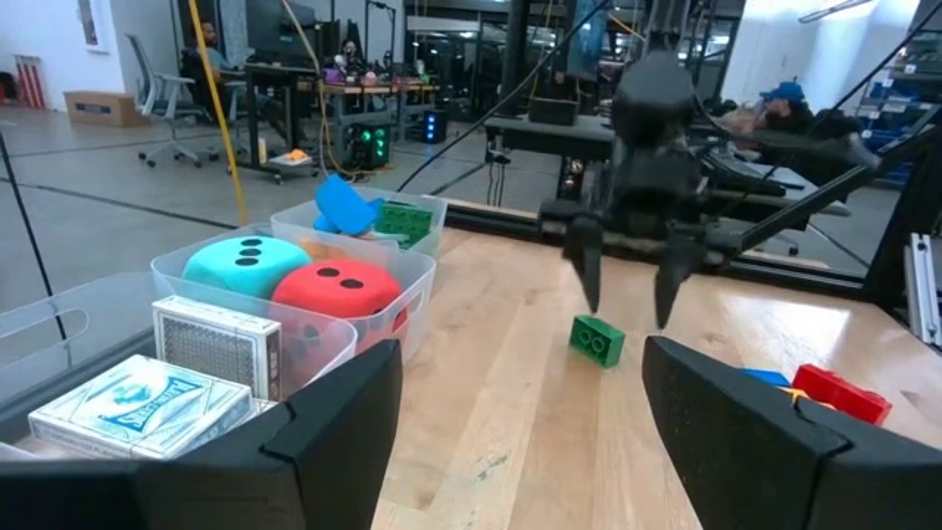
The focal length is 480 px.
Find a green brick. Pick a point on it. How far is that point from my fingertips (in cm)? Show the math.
Where the fingertips would meet: at (519, 353), depth ≈ 11.0 cm
Green brick: at (598, 342), depth ≈ 46.7 cm
Forward = object depth − fingertip depth = 46.7 − 11.0 = 35.7 cm
Right of the fingertips ≈ 11.1 cm
Down from the fingertips ≈ 5.2 cm
Total distance = √(forward² + right² + down²) = √(35.7² + 11.1² + 5.2²) = 37.7 cm
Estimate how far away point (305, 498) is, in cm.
6.1
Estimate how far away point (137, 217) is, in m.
2.663
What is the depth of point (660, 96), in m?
0.392
